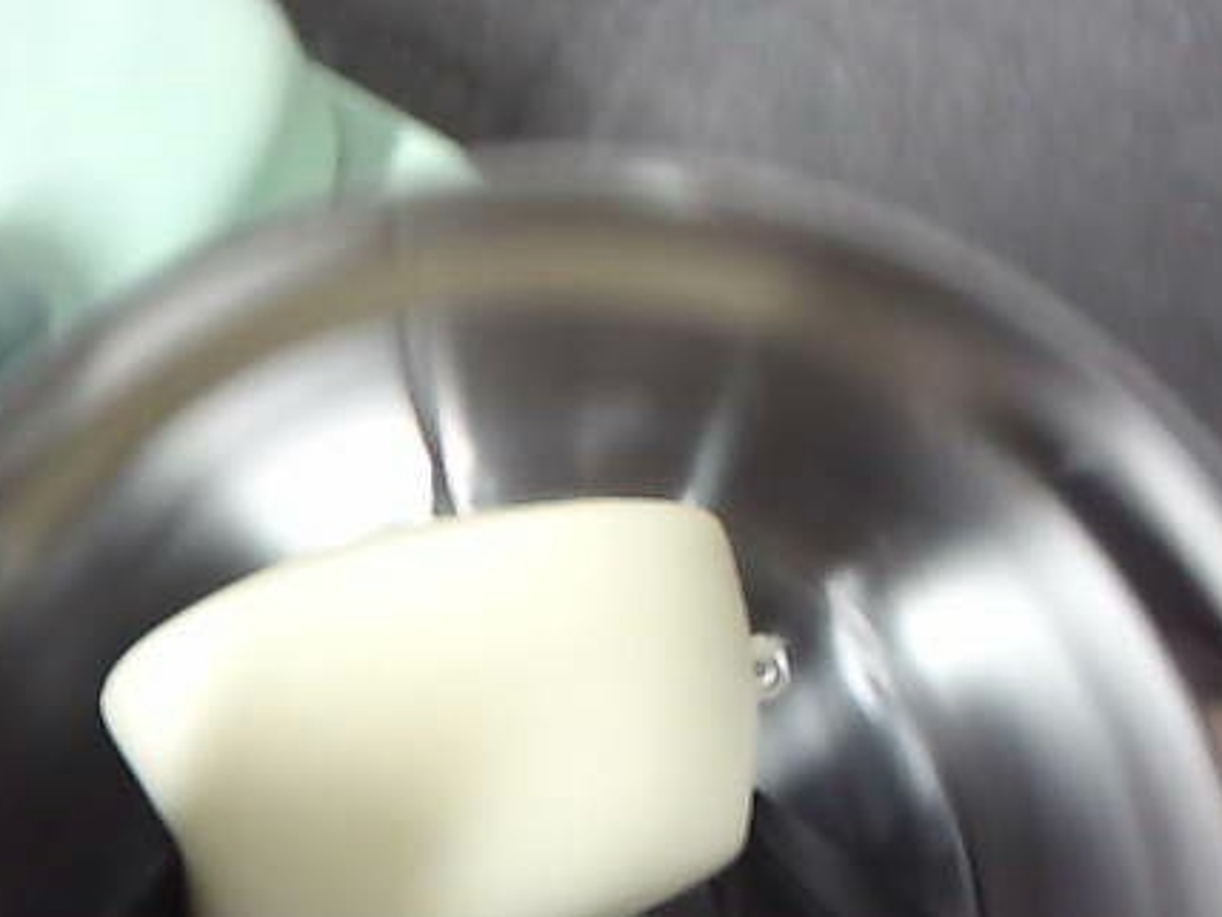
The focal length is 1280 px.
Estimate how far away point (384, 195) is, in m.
0.129
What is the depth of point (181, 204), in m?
0.185
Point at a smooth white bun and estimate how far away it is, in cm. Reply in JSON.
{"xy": [452, 738], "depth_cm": 10.4}
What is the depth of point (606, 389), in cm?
13.6
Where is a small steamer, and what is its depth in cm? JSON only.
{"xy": [666, 267], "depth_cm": 12.7}
